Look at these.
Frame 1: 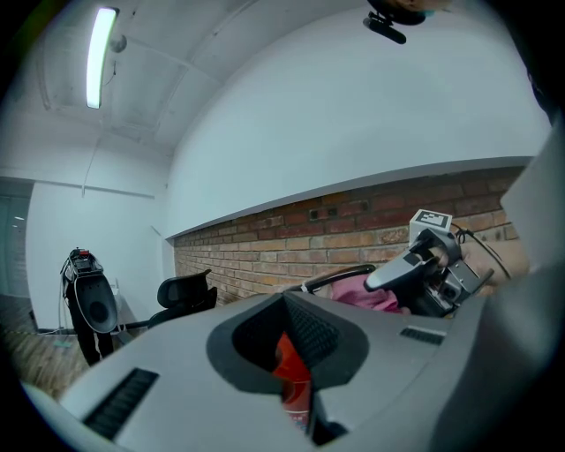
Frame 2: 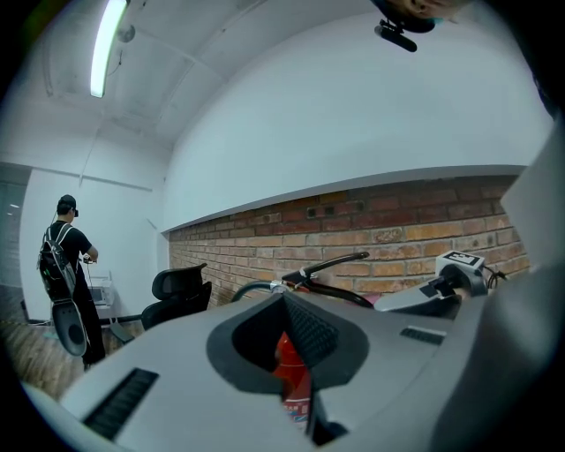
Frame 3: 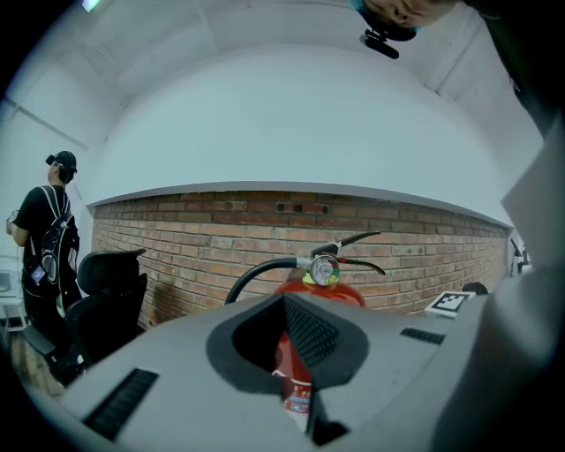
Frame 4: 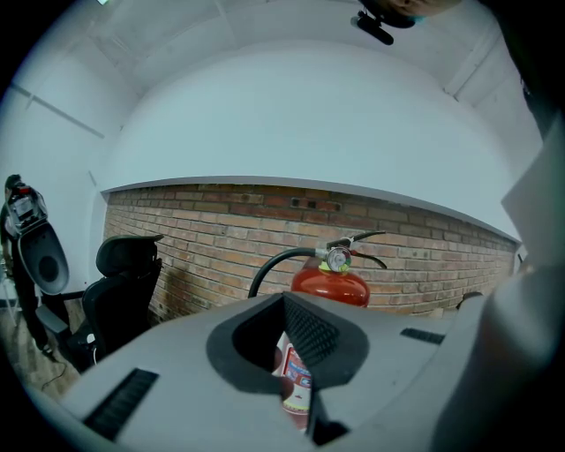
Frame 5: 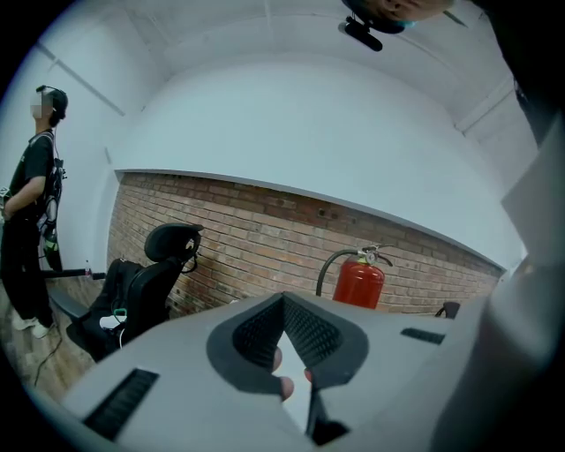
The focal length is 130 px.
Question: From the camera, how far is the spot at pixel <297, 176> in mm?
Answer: 630 millimeters

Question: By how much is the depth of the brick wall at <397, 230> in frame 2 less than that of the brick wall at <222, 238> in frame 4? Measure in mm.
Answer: 259 millimeters

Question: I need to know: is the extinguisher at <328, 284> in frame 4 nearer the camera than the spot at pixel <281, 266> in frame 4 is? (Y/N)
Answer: Y

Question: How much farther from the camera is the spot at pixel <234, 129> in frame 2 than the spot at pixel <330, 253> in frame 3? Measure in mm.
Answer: 551 millimeters

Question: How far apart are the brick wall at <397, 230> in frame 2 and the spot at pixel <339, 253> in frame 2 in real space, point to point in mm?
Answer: 229 millimeters

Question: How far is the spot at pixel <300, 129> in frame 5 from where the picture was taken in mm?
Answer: 658 millimeters

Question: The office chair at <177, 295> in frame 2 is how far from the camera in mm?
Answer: 502 millimeters

